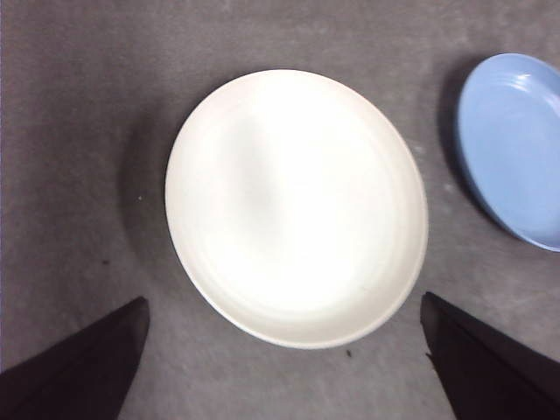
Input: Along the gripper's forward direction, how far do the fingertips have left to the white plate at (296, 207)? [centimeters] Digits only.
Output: 18.5
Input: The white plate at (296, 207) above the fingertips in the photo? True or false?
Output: True.
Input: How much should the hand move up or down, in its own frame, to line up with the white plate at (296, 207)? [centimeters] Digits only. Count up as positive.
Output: -3.5
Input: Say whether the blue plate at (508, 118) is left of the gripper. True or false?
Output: False.
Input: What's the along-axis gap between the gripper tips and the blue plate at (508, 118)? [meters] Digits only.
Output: 0.311
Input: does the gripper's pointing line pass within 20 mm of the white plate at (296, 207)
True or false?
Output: False.
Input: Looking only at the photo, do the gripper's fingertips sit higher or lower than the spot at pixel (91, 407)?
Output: Higher.
